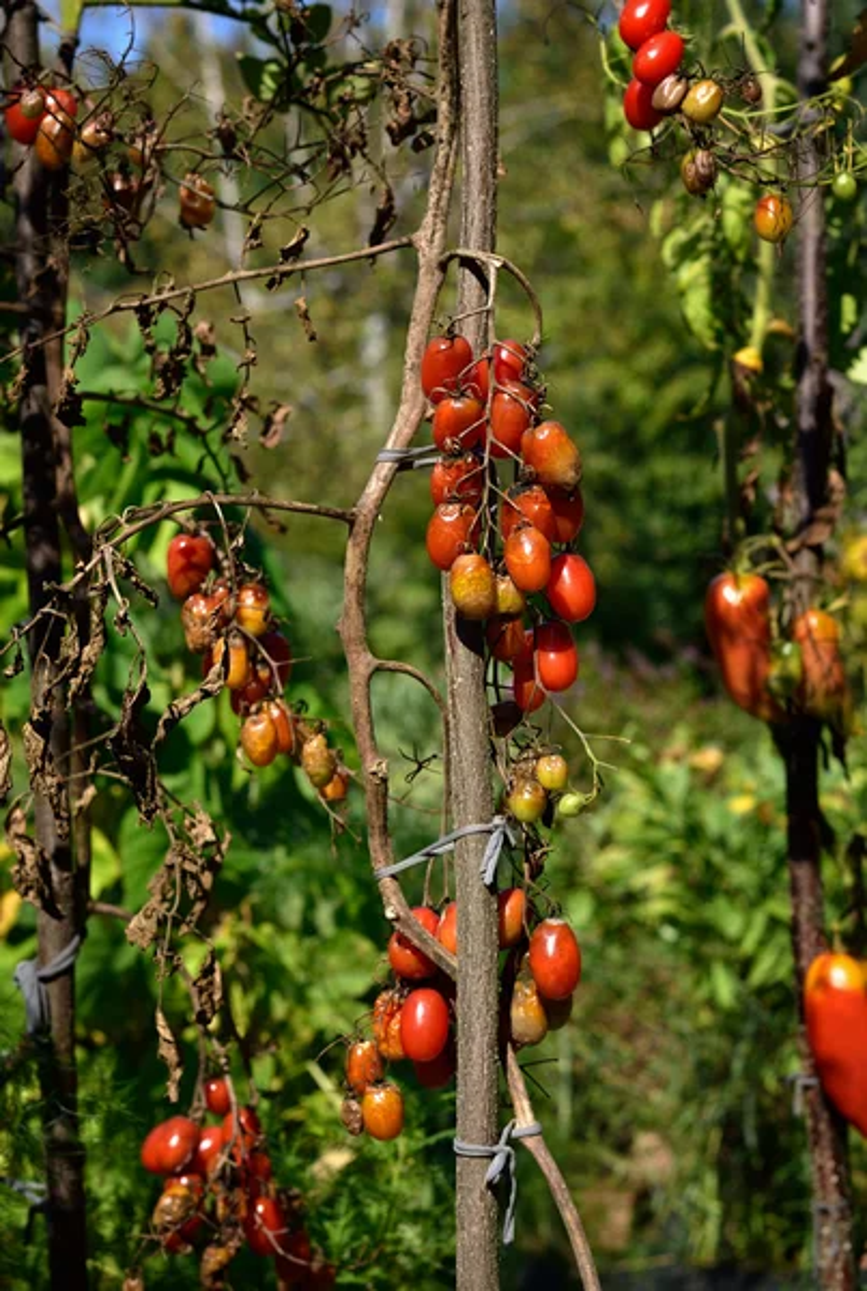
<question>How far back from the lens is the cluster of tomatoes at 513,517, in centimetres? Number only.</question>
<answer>111.3</answer>
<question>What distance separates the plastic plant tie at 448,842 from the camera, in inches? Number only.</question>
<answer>45.6</answer>
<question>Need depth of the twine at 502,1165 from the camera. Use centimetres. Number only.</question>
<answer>114.9</answer>
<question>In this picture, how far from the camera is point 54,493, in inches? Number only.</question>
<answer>54.7</answer>
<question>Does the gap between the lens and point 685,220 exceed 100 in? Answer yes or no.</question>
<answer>no</answer>
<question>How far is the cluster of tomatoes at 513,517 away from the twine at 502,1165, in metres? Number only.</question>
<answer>0.333</answer>
